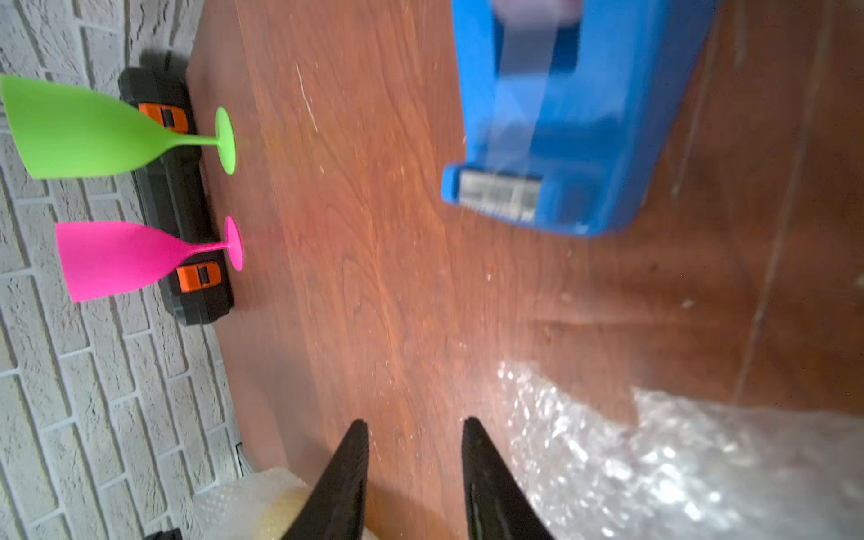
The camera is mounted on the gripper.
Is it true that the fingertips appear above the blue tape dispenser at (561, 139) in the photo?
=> no
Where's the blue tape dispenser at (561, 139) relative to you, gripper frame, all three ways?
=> right: 1.3in; up: 3.2in; forward: 0.9in
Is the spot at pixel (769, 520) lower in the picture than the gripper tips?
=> yes
